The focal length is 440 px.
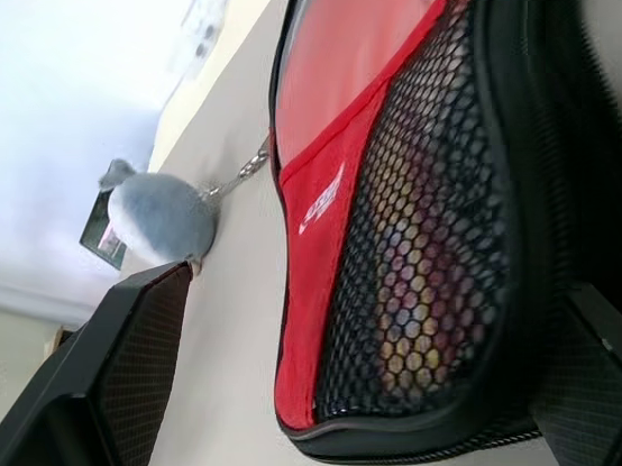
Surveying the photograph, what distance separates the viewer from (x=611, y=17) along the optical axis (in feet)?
0.383

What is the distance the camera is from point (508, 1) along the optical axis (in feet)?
0.368

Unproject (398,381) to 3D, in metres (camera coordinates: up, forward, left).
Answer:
(-0.032, 0.096, -0.019)

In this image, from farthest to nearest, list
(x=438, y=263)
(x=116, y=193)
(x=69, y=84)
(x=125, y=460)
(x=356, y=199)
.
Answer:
(x=69, y=84) > (x=116, y=193) > (x=356, y=199) > (x=438, y=263) > (x=125, y=460)

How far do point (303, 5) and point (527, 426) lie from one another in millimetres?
231

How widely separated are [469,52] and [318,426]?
0.346 ft

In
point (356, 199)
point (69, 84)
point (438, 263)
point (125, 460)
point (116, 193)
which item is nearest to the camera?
point (125, 460)

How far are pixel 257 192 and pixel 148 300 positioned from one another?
234 millimetres

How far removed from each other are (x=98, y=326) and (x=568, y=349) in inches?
3.11

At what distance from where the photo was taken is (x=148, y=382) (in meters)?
0.074

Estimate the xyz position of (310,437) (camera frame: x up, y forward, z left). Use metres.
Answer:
(-0.059, 0.127, 0.000)

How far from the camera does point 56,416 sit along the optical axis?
5.6 cm

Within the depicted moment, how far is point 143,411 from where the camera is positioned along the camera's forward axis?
0.237 ft

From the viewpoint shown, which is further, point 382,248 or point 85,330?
point 382,248

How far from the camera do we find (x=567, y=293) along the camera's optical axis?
0.082 meters

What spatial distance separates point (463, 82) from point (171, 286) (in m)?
0.084

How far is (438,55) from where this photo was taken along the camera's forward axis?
123mm

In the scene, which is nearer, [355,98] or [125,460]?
[125,460]

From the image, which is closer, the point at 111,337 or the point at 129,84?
the point at 111,337

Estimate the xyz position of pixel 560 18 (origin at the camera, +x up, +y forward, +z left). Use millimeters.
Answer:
(56, 119, -66)

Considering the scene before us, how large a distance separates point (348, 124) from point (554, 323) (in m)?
0.104

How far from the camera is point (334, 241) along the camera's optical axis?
147 mm

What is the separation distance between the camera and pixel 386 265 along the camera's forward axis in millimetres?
116
